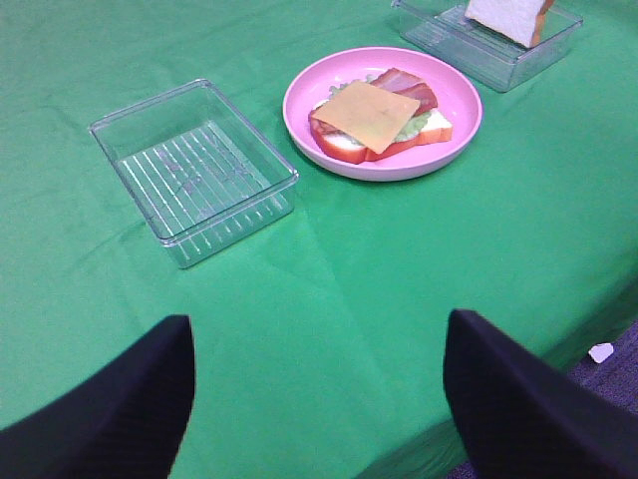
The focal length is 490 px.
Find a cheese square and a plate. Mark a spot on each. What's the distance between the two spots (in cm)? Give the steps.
Cheese square: pixel (364, 110), depth ≈ 51.7 cm
Plate: pixel (457, 95), depth ≈ 55.2 cm
Gap across the image ≈ 10.9 cm
Depth gap = 55.2 - 51.7 = 3.5 cm
Straight-line distance = √(gap across the image² + depth gap²) = √(10.9² + 3.5²) = 11.4 cm
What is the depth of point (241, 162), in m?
0.519
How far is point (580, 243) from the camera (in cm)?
43.8
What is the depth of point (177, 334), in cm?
10.6
